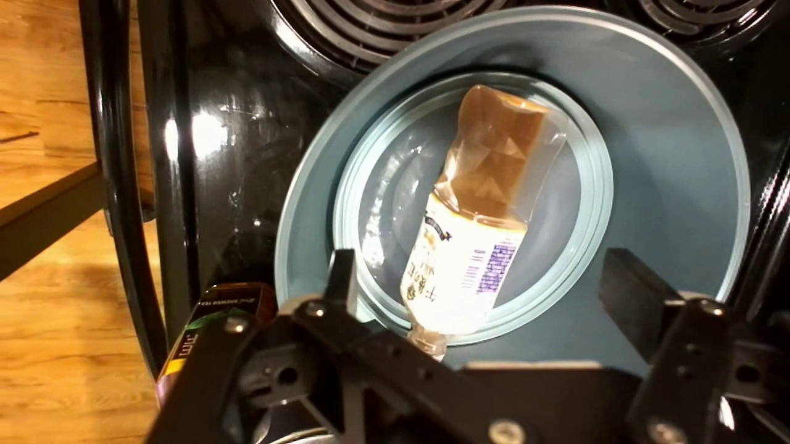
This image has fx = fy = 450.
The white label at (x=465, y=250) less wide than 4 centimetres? no
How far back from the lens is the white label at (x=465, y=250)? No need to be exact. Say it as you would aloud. twenty-nine centimetres
